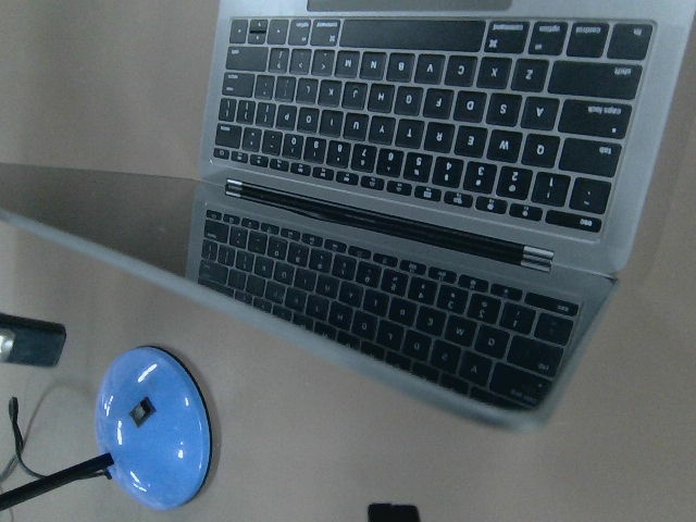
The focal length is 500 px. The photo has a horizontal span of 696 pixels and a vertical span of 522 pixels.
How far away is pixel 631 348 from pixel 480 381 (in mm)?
201

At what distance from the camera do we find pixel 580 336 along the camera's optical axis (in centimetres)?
12.8

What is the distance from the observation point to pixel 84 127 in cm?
48.7

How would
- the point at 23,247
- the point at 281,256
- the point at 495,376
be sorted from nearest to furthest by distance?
1. the point at 495,376
2. the point at 281,256
3. the point at 23,247

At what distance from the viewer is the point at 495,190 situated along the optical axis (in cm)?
27.9

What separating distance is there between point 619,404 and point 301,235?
0.604 ft

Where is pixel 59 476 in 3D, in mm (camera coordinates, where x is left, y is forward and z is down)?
(231, 399, 173)

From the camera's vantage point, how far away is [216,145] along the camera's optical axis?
386 millimetres

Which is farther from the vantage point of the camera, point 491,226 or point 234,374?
point 234,374

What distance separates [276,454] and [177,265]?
0.962ft

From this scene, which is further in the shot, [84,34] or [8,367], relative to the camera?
[8,367]

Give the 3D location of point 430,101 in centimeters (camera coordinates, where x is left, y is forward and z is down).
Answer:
(-4.7, 29.5, -9.3)

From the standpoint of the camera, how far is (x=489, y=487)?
0.969 ft

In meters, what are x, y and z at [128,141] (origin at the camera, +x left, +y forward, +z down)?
(0.198, 0.452, -0.106)

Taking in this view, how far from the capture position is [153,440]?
42.9 cm

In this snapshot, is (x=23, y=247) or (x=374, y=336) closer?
(x=374, y=336)

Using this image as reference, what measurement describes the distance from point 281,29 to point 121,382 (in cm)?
32.8

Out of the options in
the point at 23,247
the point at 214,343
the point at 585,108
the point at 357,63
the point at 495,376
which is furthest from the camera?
the point at 23,247

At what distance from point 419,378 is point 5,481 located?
28.33 inches

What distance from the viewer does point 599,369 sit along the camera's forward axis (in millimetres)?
261

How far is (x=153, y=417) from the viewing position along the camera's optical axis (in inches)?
16.85

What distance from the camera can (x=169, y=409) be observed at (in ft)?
1.382
